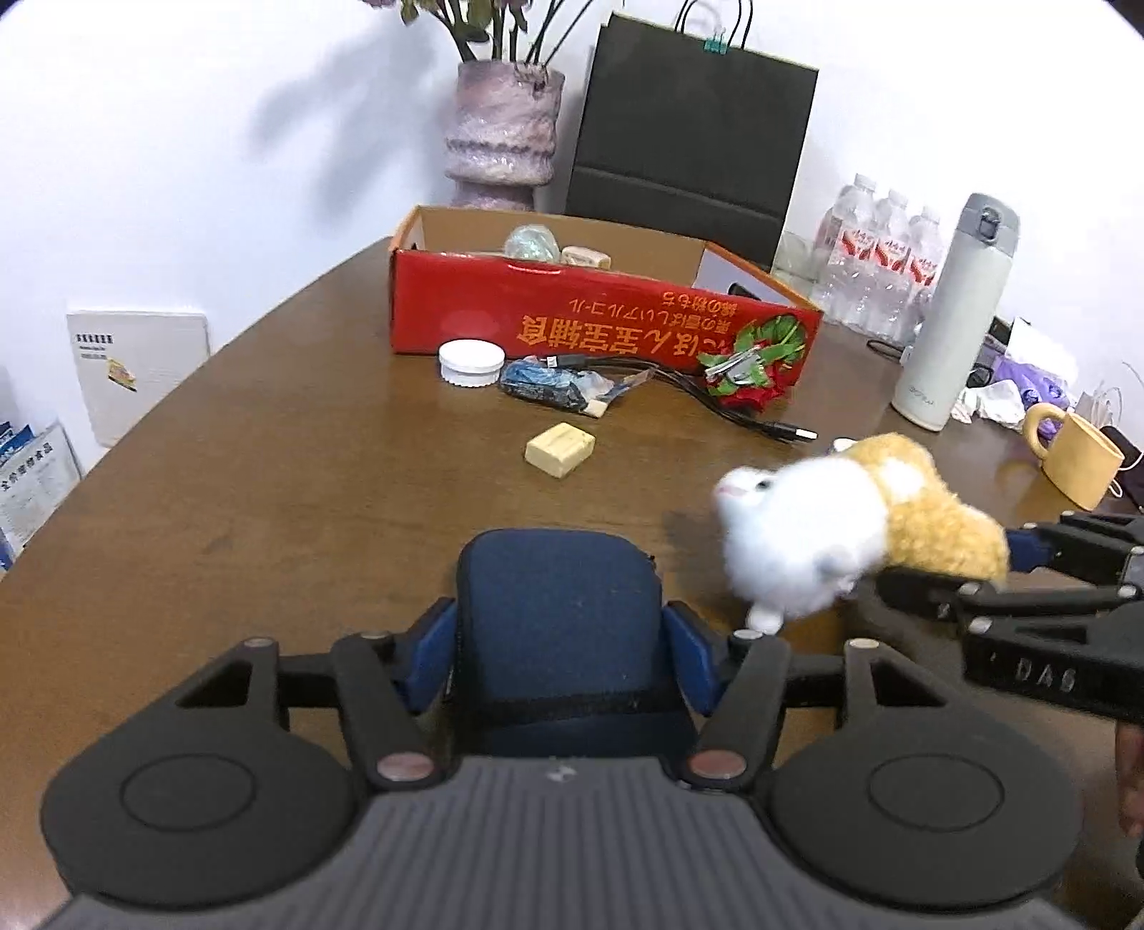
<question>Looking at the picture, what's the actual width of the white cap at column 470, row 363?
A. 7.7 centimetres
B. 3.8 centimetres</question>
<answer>B.</answer>
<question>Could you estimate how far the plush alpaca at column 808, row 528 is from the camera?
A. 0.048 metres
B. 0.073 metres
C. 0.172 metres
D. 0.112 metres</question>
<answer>C.</answer>
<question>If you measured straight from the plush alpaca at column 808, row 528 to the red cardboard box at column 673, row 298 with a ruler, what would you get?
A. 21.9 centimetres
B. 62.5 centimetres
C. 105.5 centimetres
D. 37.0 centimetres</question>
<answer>A.</answer>
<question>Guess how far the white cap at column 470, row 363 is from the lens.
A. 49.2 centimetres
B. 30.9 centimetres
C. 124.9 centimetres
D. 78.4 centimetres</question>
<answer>B.</answer>
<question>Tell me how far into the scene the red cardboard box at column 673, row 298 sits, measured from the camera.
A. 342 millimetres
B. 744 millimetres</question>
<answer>A.</answer>
